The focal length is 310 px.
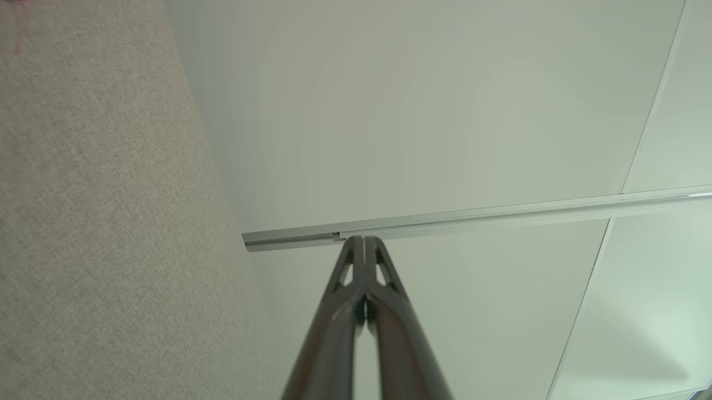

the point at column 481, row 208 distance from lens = 31 inches.
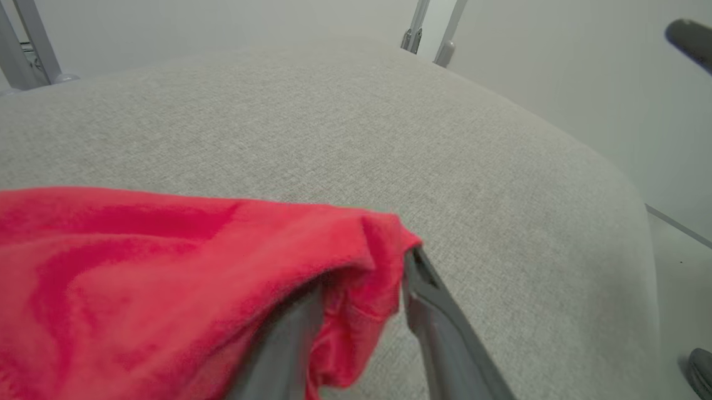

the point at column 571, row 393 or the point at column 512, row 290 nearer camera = The point at column 571, row 393.
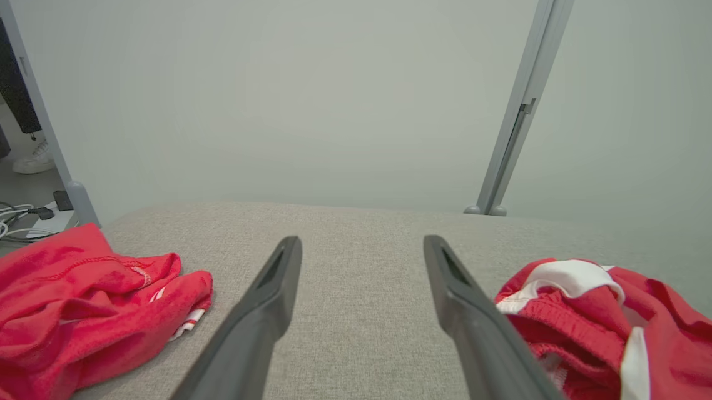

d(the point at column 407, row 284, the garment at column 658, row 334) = 7 inches.
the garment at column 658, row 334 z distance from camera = 7 inches.
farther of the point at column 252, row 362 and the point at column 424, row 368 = The point at column 424, row 368.
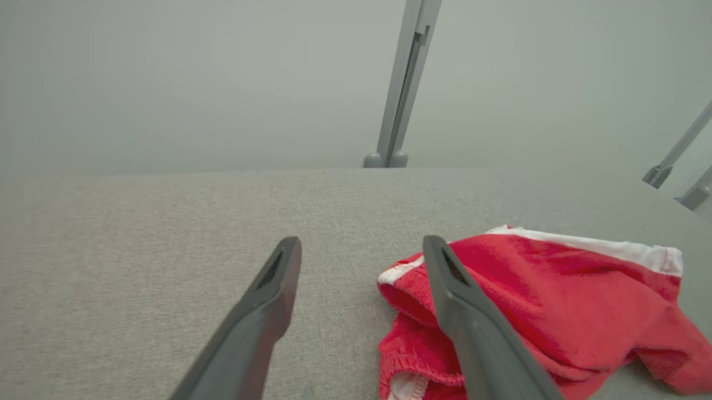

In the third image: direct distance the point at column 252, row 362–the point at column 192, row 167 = 29 inches.
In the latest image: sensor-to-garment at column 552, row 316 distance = 7 inches.
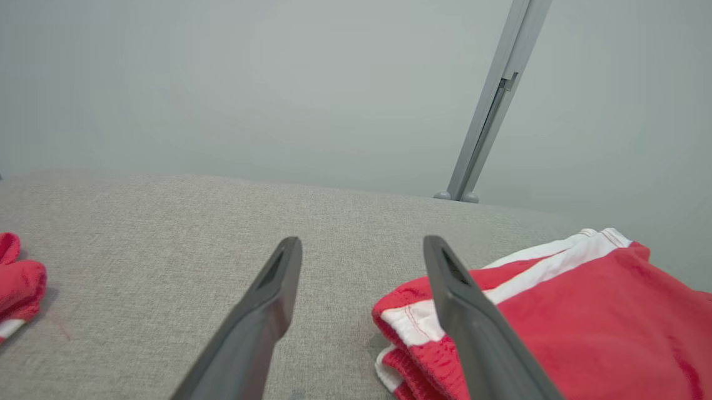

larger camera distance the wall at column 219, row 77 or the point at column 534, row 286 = The wall at column 219, row 77.
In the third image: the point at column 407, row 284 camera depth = 11 inches.
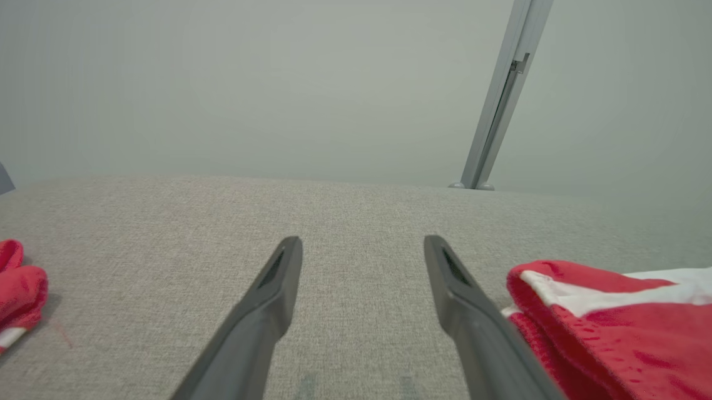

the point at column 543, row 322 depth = 6 inches.
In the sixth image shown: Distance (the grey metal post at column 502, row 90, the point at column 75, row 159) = 33 inches.
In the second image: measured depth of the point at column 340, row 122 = 11 inches.
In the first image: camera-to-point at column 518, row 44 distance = 24 inches.
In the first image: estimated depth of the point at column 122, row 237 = 8 inches.
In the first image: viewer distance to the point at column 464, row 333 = 38 inches.
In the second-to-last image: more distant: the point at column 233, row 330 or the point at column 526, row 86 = The point at column 526, row 86.
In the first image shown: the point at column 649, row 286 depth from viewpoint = 37 inches.
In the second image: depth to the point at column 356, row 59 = 16 inches.
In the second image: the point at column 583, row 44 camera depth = 26 inches.
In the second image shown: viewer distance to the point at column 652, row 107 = 25 inches.
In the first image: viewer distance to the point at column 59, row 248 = 6 inches.
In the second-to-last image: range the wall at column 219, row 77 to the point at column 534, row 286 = 23 inches.
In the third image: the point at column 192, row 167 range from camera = 28 inches.
